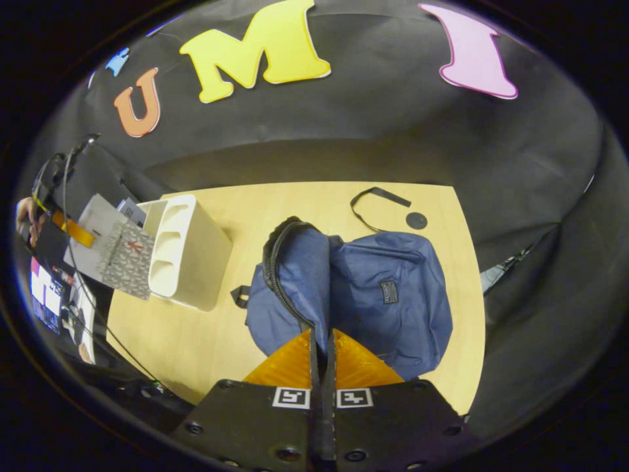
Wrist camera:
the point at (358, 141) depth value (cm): 44
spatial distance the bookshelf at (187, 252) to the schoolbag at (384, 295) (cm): 38
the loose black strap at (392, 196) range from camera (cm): 53
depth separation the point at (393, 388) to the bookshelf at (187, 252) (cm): 30
